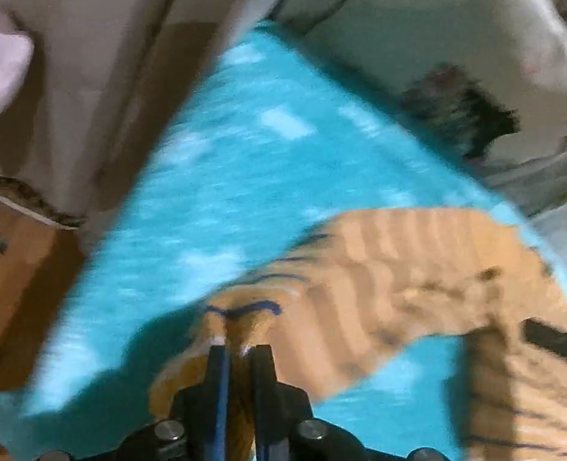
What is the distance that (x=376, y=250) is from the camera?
294 millimetres

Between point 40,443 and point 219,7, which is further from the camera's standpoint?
point 219,7

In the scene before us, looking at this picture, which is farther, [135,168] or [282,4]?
[135,168]

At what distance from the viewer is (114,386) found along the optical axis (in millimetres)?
166

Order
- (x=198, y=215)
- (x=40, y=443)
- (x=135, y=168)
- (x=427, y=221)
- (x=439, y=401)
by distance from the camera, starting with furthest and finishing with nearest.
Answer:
(x=135, y=168), (x=427, y=221), (x=439, y=401), (x=198, y=215), (x=40, y=443)

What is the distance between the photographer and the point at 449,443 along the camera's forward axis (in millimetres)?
263

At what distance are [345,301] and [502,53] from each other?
1.055 ft

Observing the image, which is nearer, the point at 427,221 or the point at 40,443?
the point at 40,443

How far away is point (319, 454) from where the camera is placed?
0.221 ft

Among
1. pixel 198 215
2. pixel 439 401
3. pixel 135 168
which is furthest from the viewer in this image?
pixel 135 168

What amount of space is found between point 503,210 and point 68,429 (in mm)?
624

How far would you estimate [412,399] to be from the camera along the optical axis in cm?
26.4

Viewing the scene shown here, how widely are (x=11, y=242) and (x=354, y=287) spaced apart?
0.95 metres

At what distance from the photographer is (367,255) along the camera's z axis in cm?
28.6

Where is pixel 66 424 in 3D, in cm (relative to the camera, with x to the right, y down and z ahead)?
(-10.7, 9.7, 14.5)

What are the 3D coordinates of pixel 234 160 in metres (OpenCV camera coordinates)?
(-0.036, -0.053, 0.274)

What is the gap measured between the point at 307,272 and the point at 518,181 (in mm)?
578

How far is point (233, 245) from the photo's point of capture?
0.24m

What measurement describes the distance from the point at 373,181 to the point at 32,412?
33.8 cm

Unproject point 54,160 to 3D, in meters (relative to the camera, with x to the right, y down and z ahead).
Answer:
(-0.497, -0.164, 0.699)

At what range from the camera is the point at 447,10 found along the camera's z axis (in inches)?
12.37

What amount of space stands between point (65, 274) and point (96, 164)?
1.180ft

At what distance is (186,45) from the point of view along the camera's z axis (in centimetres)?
47.5
